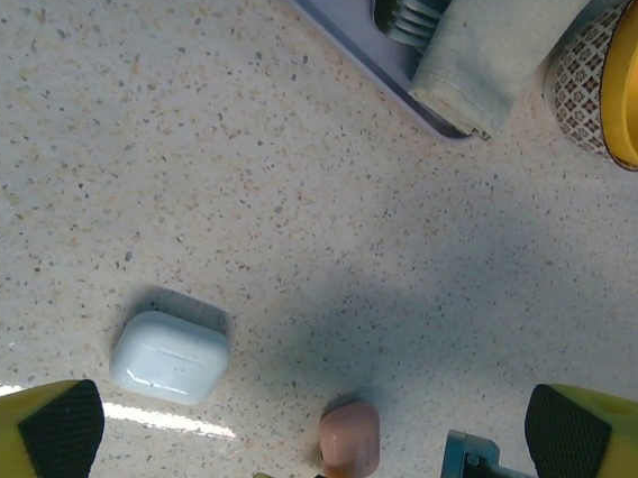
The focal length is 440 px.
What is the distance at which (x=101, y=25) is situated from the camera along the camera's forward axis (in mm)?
194

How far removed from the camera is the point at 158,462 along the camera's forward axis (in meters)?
0.257

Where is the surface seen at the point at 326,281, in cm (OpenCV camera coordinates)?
(0.4, 2.7, 28.1)

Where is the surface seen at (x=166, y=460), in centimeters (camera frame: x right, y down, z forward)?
(-9.2, 13.4, 25.9)

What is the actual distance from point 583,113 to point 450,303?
0.509 ft

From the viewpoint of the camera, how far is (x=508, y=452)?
1.377ft

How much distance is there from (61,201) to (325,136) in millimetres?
143

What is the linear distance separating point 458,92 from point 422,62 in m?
0.025

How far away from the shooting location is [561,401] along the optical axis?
8.1cm

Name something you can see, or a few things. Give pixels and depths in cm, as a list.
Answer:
- pink case [349, 441]: 29.6 cm
- white case [170, 358]: 22.3 cm
- speckled counter [172, 144]: 22.0 cm
- folded napkin [492, 48]: 24.9 cm
- yellow bowl [593, 71]: 26.4 cm

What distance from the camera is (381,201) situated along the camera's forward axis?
11.23 inches

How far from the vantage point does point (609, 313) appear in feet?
1.444

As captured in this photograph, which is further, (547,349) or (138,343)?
(547,349)

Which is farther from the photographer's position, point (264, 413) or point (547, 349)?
point (547, 349)

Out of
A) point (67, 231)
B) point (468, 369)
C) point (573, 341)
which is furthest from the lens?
point (573, 341)

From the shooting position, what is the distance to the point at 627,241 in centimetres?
42.5

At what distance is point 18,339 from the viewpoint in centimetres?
20.8

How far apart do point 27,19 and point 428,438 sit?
1.253 feet
